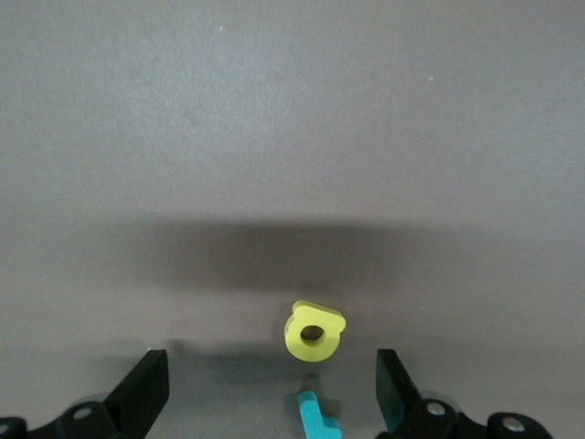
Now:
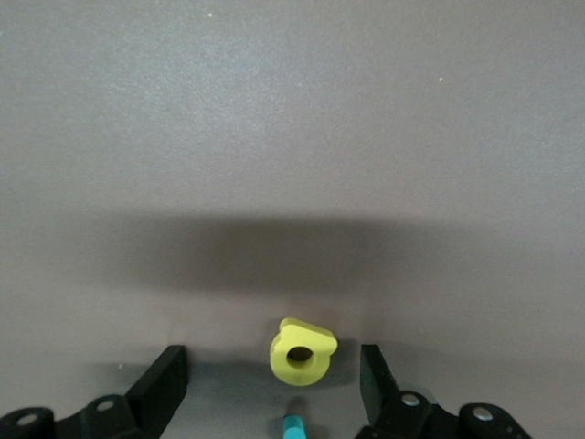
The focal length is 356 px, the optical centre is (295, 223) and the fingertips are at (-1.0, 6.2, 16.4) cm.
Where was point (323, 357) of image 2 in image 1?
[333, 335]
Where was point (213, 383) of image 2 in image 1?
[226, 365]
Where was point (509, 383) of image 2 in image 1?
[520, 367]
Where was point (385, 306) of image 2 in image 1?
[393, 299]
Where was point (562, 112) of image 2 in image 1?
[543, 104]
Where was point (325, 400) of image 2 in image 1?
[337, 374]
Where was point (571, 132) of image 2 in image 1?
[552, 121]
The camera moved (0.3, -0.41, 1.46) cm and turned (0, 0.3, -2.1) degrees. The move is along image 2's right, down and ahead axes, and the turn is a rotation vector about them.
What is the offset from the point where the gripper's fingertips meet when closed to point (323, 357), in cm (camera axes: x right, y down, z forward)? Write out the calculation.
Same point in image 1: (333, 335)
Lens distortion: small
Without the rotation = (333, 335) rotated by (0, -0.3, 2.1) degrees = (327, 336)
Disparity in y = 336 - 357 = -21 px
Pixels from centre = 336 - 223 = 113 px
Depth = (focal length * move down - pixels from centre * move ahead) / disparity = (356 * (-0.41) - 113 * 1.46) / (-21) = (-145.96 - 164.98) / (-21) = -310.94 / (-21) = 14.8 cm
Right of the camera = (x - centre x) * depth / focal length = (323 - 295) * 14.8 / 356 = 1.2 cm
Down from the camera = (y - centre y) * depth / focal length = (357 - 223) * 14.8 / 356 = 5.6 cm
From the fingertips = (right, down, depth) - fingertips = (1.2, 5.6, 14.8) - (-1.0, 6.2, 16.4) = (2.2, -0.6, -1.6) cm
Between the fingers? maybe
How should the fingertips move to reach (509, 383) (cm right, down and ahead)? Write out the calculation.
Same point in image 1: (520, 367)
Lens distortion: small
Without the rotation = (520, 367) rotated by (0, -0.3, 2.1) degrees = (512, 375)
Disparity in y = 375 - 383 = -8 px, too small to triangulate
Depth by eye ~ 16.4 cm
Right of the camera ~ 10.0 cm
Down from the camera ~ 7.5 cm
From the fingertips = (right, down, depth) - fingertips = (10.0, 7.5, 16.4) - (-1.0, 6.2, 16.4) = (11.0, 1.3, 0.0) cm
Between the fingers? no
